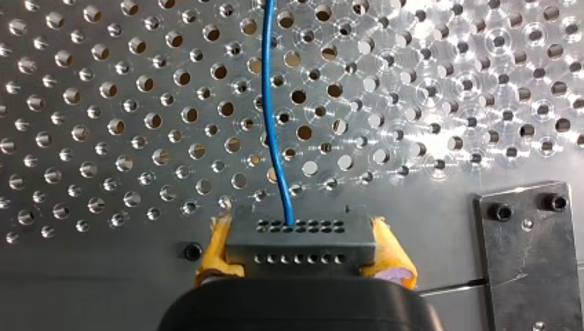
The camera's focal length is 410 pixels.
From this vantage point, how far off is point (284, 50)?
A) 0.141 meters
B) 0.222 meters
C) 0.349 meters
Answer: B)
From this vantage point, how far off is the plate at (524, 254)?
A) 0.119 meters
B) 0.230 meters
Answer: B)
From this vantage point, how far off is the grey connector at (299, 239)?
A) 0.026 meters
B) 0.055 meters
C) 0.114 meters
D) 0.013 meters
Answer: C)
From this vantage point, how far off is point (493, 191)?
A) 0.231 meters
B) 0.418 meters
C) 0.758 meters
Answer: A)
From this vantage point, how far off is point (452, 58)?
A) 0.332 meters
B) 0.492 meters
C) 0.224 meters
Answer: C)
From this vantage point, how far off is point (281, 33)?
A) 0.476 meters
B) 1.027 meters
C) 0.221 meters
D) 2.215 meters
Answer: C)
